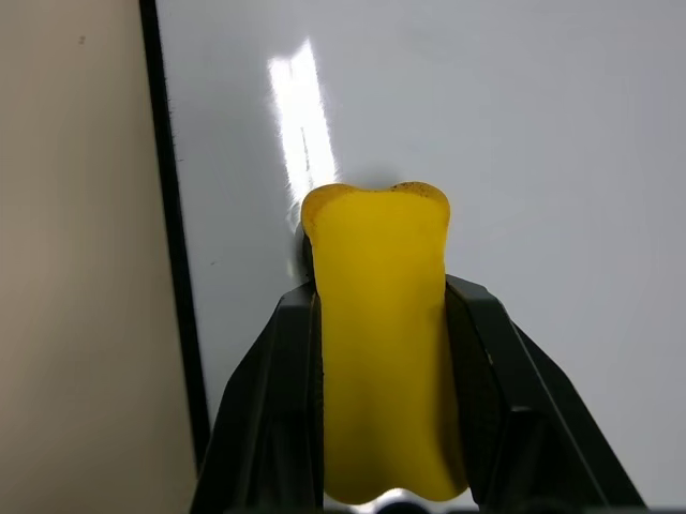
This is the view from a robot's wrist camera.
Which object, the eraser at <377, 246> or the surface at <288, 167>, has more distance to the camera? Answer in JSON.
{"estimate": "surface at <288, 167>"}
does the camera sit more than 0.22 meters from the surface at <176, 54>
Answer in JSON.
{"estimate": false}
